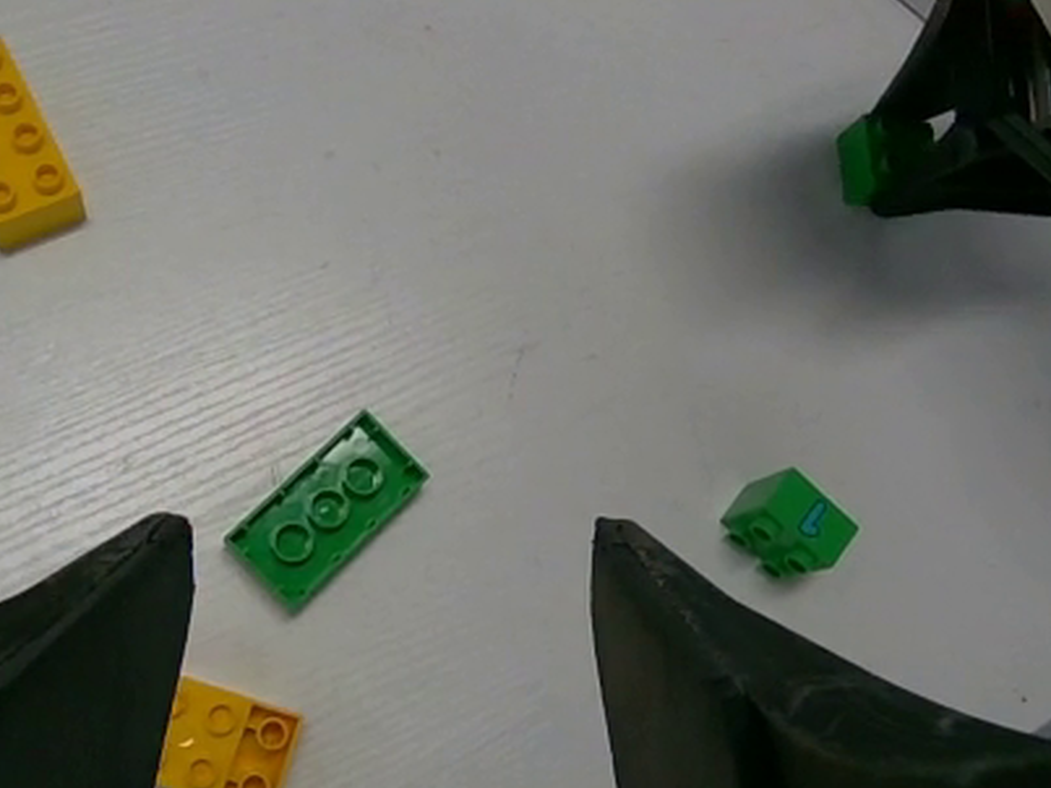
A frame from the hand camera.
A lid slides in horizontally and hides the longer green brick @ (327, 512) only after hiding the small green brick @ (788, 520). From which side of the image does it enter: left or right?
right
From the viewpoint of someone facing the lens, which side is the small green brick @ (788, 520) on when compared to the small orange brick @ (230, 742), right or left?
left
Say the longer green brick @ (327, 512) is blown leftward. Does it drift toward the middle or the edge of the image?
the edge
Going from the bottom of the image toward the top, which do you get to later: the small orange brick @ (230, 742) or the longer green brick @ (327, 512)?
the longer green brick
